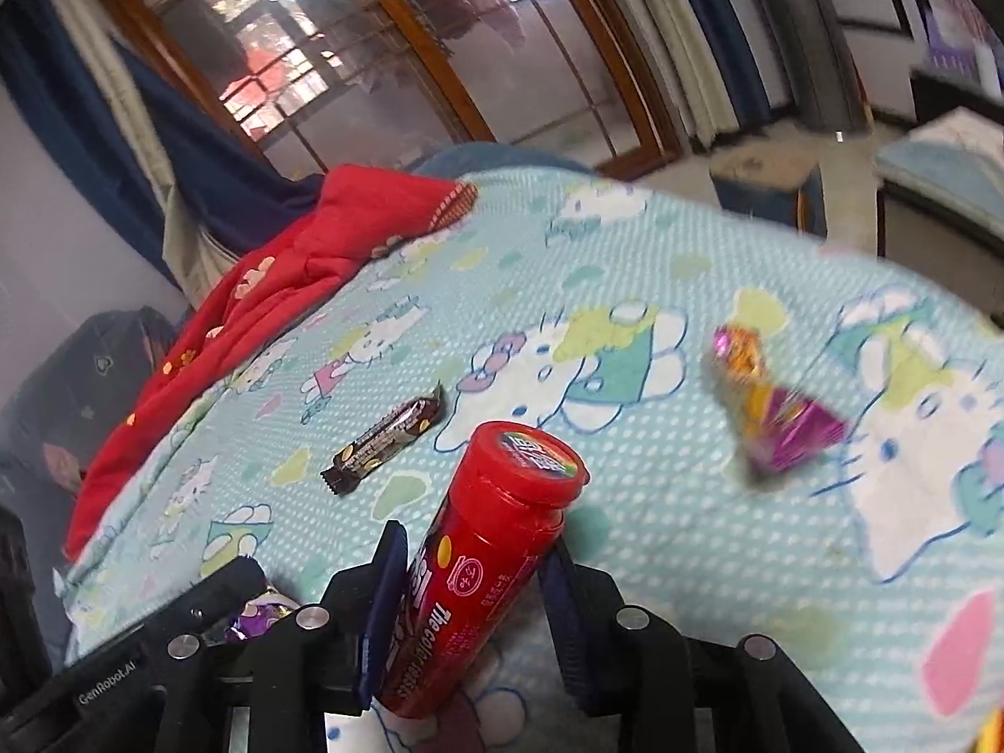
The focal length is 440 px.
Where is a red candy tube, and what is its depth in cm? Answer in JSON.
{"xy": [484, 566], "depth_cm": 9.8}
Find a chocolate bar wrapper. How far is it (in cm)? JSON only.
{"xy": [384, 446], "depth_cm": 22.6}
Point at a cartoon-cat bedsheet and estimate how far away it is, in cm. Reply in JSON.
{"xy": [690, 530], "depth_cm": 12.6}
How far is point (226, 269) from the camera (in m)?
1.107
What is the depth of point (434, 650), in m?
0.107
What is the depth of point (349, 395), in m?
0.299
